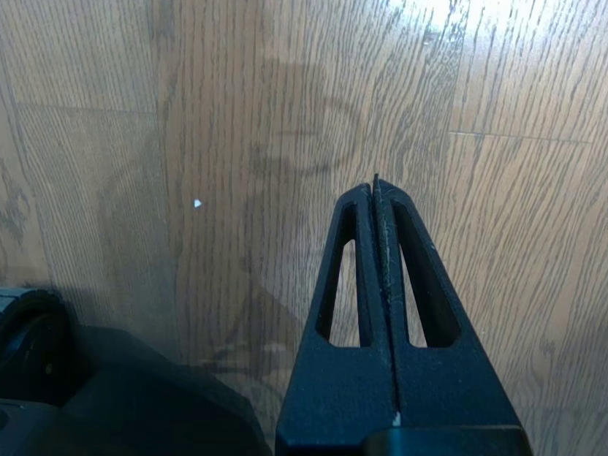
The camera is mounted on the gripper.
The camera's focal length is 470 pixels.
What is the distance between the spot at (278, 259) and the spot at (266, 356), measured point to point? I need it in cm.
12.2 centimeters.
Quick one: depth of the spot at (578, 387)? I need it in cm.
50.4 centimeters.
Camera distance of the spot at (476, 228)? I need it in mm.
426 millimeters.
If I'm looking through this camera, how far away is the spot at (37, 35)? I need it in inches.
15.2 inches.
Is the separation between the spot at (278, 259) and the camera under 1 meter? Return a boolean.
True
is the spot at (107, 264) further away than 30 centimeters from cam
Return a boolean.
True
